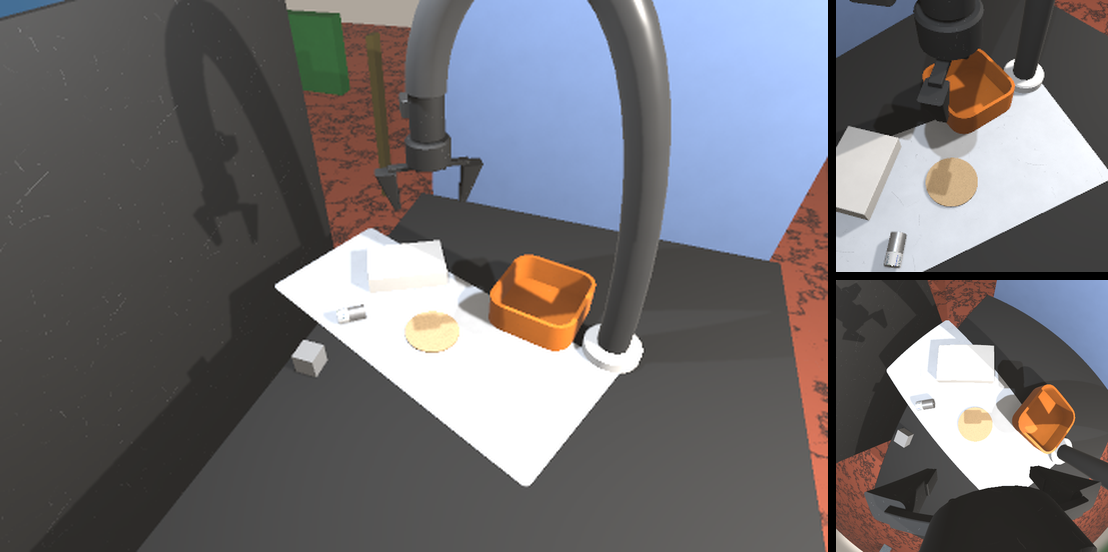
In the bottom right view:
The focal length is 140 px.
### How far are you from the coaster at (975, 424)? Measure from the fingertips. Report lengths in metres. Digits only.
0.265

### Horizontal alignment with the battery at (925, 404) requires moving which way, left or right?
left

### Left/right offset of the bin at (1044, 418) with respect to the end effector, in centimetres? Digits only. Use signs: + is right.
20.7

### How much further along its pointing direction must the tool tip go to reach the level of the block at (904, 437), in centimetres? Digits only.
23.3

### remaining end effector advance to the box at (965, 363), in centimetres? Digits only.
23.0

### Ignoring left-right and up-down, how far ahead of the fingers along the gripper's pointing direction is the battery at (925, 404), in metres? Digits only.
0.241

